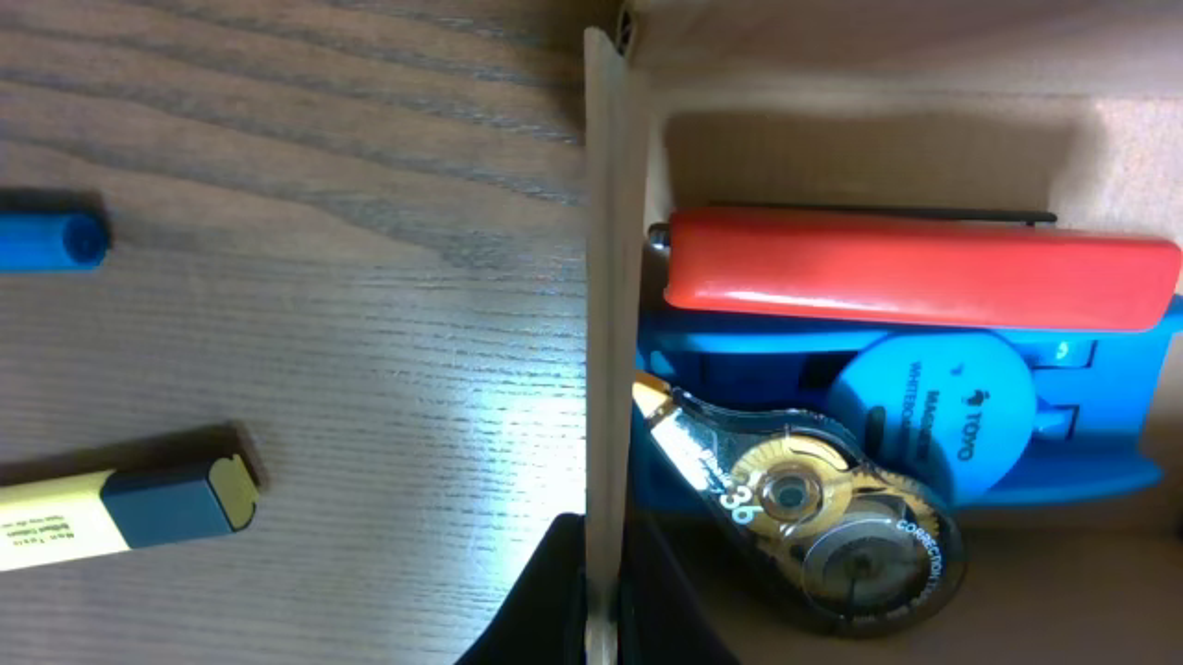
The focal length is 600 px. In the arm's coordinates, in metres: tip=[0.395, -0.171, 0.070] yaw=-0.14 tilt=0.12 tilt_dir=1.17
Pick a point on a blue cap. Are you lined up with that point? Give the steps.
Blue cap: pixel (56, 241)
Where the gripper would land: (584, 360)
Error right in the image ≈ -0.128 m
Error up in the image ≈ 0.034 m
Image right, in the arm's axes = (cos(yaw), sin(yaw)) = (cos(-0.14), sin(-0.14)) = (0.990, -0.140)
Image up, in the arm's axes = (-sin(yaw), cos(yaw)) = (0.140, 0.990)
Move = error right × image right + error up × image up = -0.128 × (0.990, -0.140) + 0.034 × (0.140, 0.990) = (-0.122, 0.052) m
New position = tip + move = (0.395, -0.171) + (-0.122, 0.052) = (0.273, -0.119) m
Length of the move = √((-0.122)² + 0.052²) = 0.133 m
Lined up (within 0.02 m)? 0.133 ≥ 0.02, so no
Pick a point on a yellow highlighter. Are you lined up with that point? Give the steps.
Yellow highlighter: pixel (113, 510)
Where the gripper would land: (584, 360)
Error right in the image ≈ -0.133 m
Error up in the image ≈ -0.041 m
Image right, in the arm's axes = (cos(yaw), sin(yaw)) = (cos(-0.14), sin(-0.14)) = (0.990, -0.140)
Image up, in the arm's axes = (-sin(yaw), cos(yaw)) = (0.140, 0.990)
Move = error right × image right + error up × image up = -0.133 × (0.990, -0.140) + (-0.041) × (0.140, 0.990) = (-0.137, -0.022) m
New position = tip + move = (0.395, -0.171) + (-0.137, -0.022) = (0.258, -0.193) m
Length of the move = √((-0.137)² + (-0.022)²) = 0.139 m
Lined up (within 0.02 m)? 0.139 ≥ 0.02, so no
